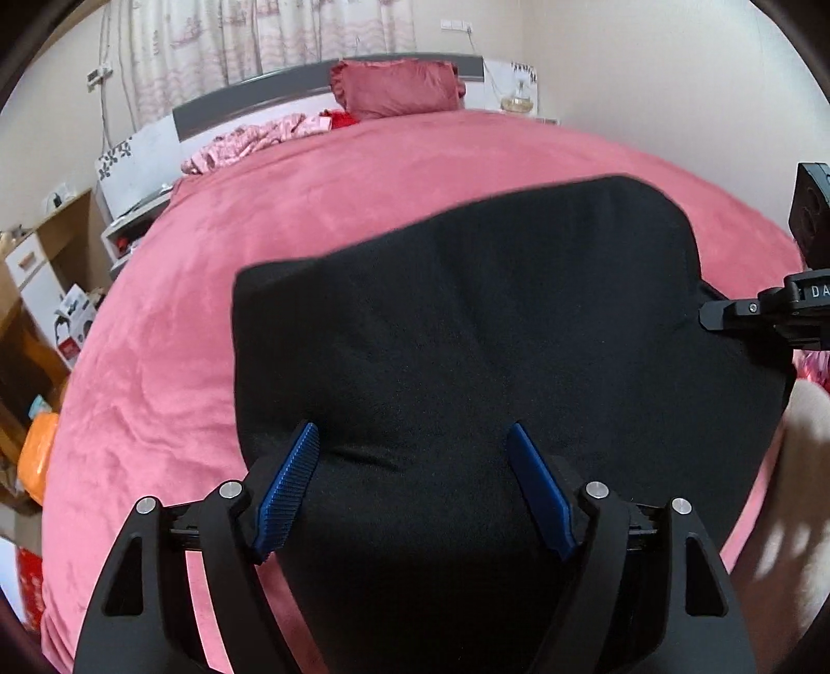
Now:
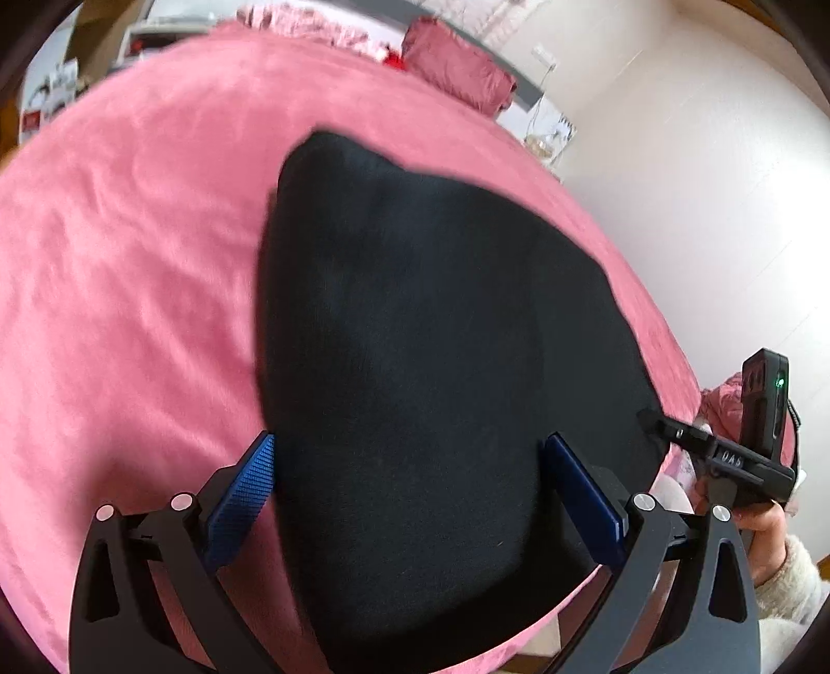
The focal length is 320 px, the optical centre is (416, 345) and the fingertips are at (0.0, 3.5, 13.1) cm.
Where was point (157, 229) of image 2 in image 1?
[178, 438]
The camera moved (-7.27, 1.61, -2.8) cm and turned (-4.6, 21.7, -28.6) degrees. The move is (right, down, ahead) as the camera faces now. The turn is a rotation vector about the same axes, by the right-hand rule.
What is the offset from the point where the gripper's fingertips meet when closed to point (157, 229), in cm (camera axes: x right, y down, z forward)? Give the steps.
Same point in image 1: (178, 438)
Lens distortion: too large to triangulate
Estimated depth ≈ 11.5 cm
Right of the camera ≈ -13.2 cm
Down from the camera ≈ -5.9 cm
Offset = (right, down, depth) - fingertips = (-13.2, -5.9, 11.5) - (0.0, 3.5, 13.1) = (-13.2, -9.4, -1.6) cm
Would closing now pinch that exact spot? no
